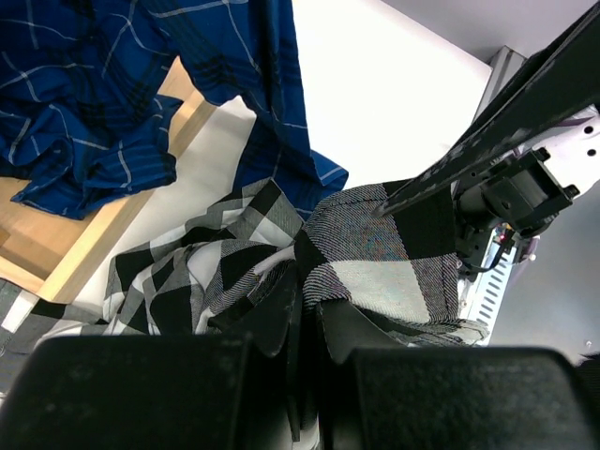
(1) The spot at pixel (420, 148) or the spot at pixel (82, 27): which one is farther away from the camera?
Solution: The spot at pixel (420, 148) is further.
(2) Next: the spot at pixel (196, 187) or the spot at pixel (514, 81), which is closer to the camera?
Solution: the spot at pixel (514, 81)
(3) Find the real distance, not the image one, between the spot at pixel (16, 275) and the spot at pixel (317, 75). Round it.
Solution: About 43 centimeters.
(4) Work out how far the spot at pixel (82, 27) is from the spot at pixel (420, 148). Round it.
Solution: 43 centimeters or so.
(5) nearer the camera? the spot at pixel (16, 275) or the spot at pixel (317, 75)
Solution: The spot at pixel (16, 275) is nearer the lens.
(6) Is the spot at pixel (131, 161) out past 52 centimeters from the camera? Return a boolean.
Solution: false
